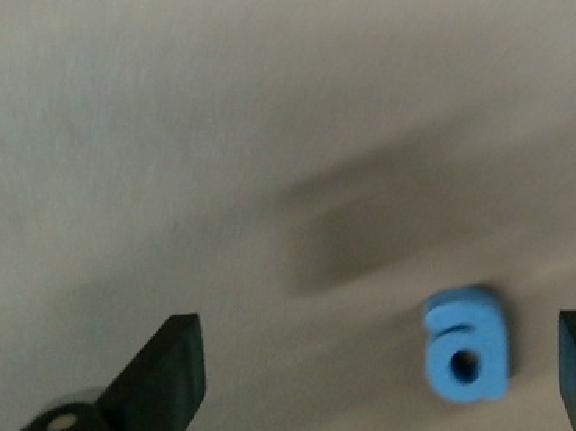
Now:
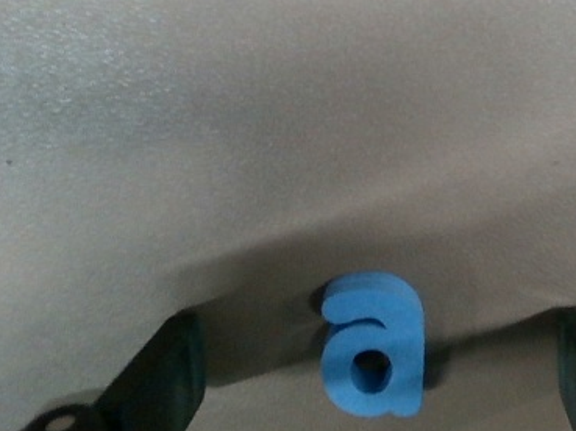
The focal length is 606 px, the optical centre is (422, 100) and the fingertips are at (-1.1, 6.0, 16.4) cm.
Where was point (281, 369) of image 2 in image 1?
[392, 370]
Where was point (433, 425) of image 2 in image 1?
[522, 405]
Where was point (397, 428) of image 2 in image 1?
[491, 410]
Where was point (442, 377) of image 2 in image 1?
[522, 365]
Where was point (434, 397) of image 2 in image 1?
[517, 382]
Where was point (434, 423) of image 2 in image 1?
[523, 403]
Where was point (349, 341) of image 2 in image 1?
[447, 344]
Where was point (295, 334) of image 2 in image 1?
[403, 342]
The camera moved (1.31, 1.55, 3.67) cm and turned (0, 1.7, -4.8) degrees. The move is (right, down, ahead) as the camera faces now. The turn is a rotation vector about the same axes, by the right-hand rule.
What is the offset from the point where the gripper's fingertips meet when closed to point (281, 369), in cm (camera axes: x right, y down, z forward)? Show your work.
In image 1: (392, 370)
Lens distortion: small
Without the rotation = (392, 370) rotated by (0, -1.7, 4.8) degrees = (351, 366)
Parallax in x = 351 - 281 = 70 px
Pixels from centre = 351 - 422 = -71 px
Depth = (focal length * move right - pixels from centre * move ahead) / parallax = (606 * 1.31 - (-71) * 3.67) / 70 = (793.86 - (-260.57)) / 70 = 1054.43 / 70 = 15.1 cm
Right of the camera = (x - centre x) * depth / focal length = (281 - 422) * 15.1 / 606 = -3.5 cm
Down from the camera = (y - centre y) * depth / focal length = (369 - 100) * 15.1 / 606 = 6.7 cm
From the fingertips = (right, down, depth) - fingertips = (-3.5, 6.7, 15.1) - (-1.1, 6.0, 16.4) = (-2.4, 0.7, -1.3) cm
Between the fingers? maybe
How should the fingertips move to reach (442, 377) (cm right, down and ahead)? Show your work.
In image 1: (522, 365)
Lens distortion: small
Without the rotation = (522, 365) rotated by (0, -1.7, 4.8) degrees = (481, 371)
Parallax in x = 481 - 442 = 39 px
Pixels from centre = 481 - 422 = 59 px
Depth = (focal length * move right - pixels from centre * move ahead) / parallax = (606 * 1.31 - 59 * 3.67) / 39 = (793.86 - 216.53) / 39 = 577.33 / 39 = 14.8 cm
Right of the camera = (x - centre x) * depth / focal length = (442 - 422) * 14.8 / 606 = 0.5 cm
Down from the camera = (y - centre y) * depth / focal length = (377 - 100) * 14.8 / 606 = 6.8 cm
From the fingertips = (right, down, depth) - fingertips = (0.5, 6.8, 14.8) - (-1.1, 6.0, 16.4) = (1.6, 0.8, -1.6) cm
Between the fingers? yes
